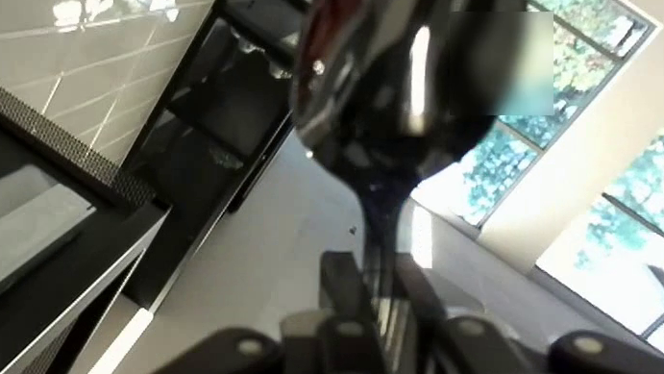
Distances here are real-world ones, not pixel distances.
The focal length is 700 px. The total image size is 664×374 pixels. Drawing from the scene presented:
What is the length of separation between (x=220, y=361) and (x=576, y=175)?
513.3 cm

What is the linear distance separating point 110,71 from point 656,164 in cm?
427.9

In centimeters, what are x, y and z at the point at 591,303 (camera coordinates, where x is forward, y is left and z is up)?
(509.1, -175.8, -80.8)

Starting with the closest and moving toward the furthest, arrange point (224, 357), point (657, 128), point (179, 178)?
point (224, 357), point (179, 178), point (657, 128)

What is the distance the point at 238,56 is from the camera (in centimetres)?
194.8

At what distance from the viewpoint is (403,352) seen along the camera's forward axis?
0.468 feet

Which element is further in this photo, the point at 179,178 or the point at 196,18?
the point at 179,178

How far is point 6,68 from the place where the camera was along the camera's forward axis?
3.148ft

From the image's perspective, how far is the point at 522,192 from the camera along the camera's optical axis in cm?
507.8

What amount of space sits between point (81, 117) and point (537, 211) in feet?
13.618

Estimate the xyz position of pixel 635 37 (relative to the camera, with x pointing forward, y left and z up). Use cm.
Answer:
(480.6, -188.5, 93.6)

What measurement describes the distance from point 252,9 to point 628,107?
358.2 cm

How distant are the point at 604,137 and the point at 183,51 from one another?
3.746 metres

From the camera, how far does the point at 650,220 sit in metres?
4.906

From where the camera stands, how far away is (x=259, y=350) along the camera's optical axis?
0.384 feet

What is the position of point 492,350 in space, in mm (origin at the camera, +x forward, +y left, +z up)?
(123, -27, -28)

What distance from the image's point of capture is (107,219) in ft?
2.008

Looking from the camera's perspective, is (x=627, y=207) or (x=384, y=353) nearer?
(x=384, y=353)

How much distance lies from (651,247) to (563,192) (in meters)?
0.650

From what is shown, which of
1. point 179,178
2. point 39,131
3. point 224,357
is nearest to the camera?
point 224,357

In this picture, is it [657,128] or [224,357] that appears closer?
[224,357]

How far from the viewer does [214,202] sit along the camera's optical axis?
2113 millimetres

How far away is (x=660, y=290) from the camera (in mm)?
4970
